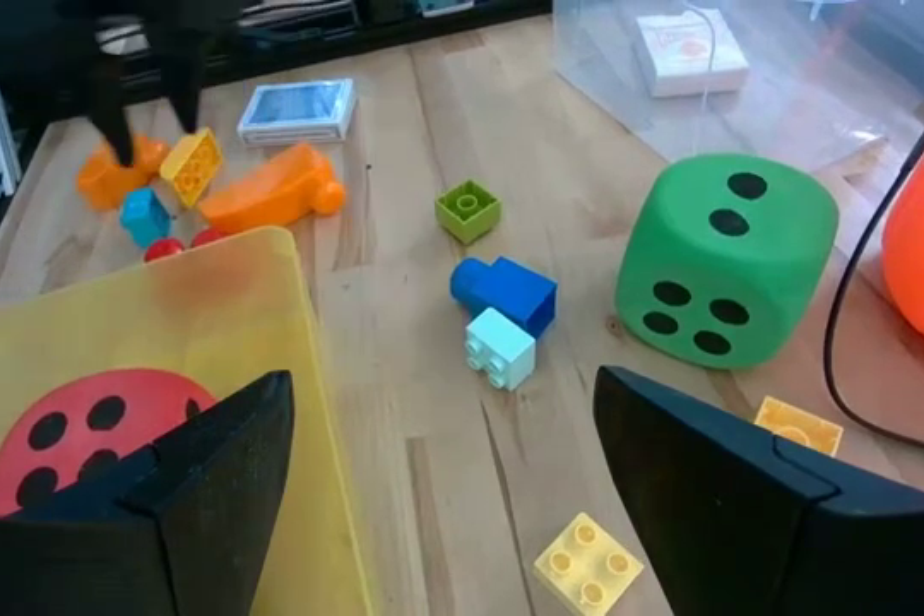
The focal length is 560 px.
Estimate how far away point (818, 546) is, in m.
0.06
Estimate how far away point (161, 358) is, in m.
0.36
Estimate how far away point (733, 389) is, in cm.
28.6
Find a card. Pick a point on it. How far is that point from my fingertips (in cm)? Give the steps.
Where the fingertips would meet: pixel (459, 400), depth ≈ 10.9 cm
Card: pixel (298, 108), depth ≈ 47.9 cm
Forward = object depth - fingertip depth = 47.9 - 10.9 = 37.0 cm
Right of the fingertips ≈ -10.2 cm
Down from the fingertips ≈ -18.8 cm
Straight-line distance = √(forward² + right² + down²) = √(37.0² + (-10.2)² + (-18.8)²) = 42.7 cm
